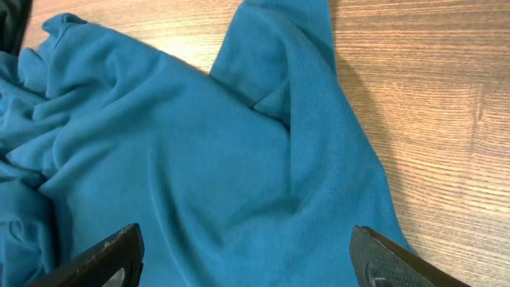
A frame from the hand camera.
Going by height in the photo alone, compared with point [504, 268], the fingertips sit higher.
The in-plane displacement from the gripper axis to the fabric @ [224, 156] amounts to 0.03 m to the left and 0.06 m down.
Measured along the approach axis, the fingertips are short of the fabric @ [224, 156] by 0.17 m.
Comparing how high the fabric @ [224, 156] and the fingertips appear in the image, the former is higher.
